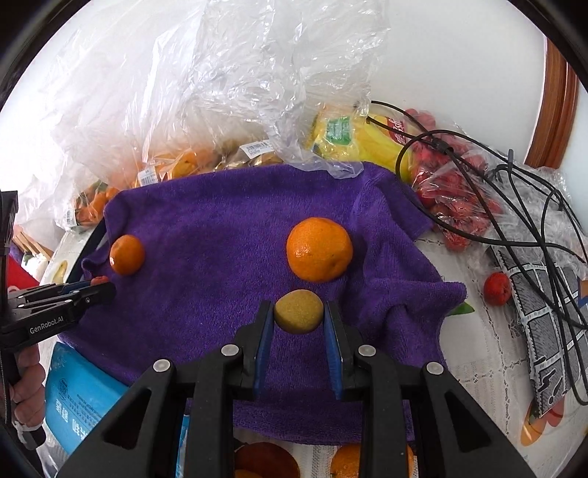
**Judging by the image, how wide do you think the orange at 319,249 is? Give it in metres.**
0.043m, roughly.

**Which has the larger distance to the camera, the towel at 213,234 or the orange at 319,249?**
The towel.

